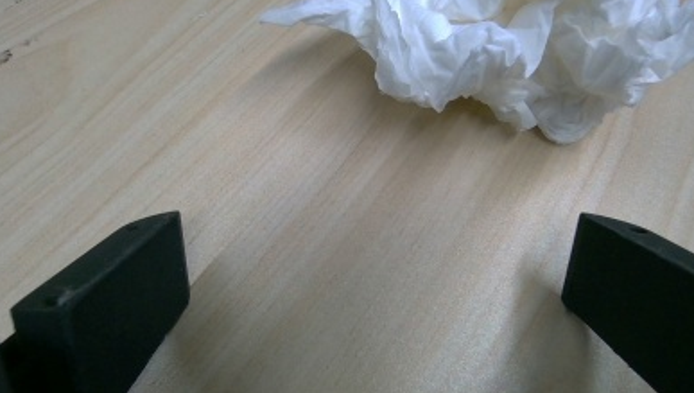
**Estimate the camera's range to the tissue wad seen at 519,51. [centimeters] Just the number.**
9.1

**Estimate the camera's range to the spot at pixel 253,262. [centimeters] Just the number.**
10.0

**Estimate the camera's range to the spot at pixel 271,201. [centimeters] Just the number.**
10.8

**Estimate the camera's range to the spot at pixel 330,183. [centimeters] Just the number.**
11.1

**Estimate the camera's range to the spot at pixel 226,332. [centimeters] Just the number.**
9.2

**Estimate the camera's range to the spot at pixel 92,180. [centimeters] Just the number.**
11.1

